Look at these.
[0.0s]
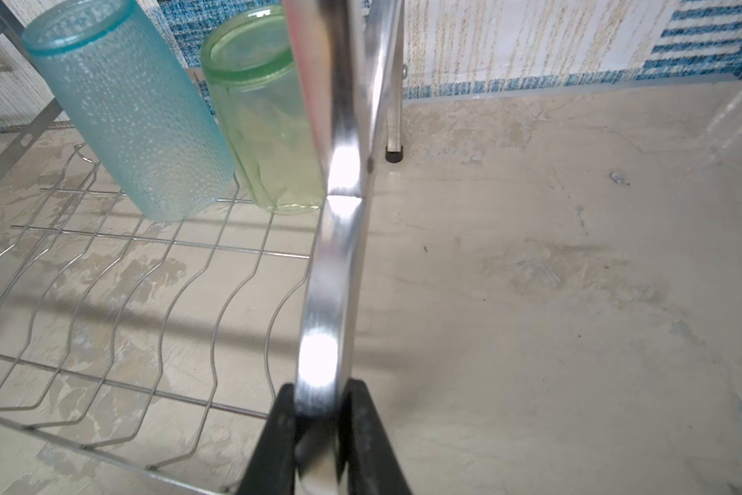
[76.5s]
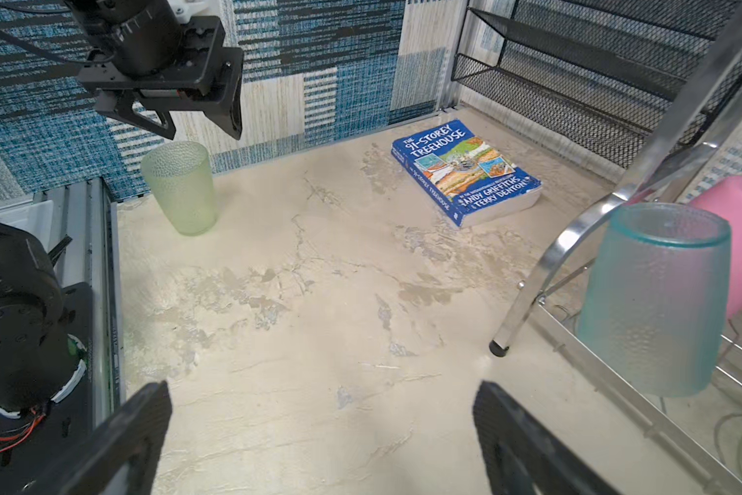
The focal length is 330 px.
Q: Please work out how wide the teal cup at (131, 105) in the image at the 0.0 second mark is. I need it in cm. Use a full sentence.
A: The width of the teal cup at (131, 105) in the image at the 0.0 second mark is 6.8 cm.
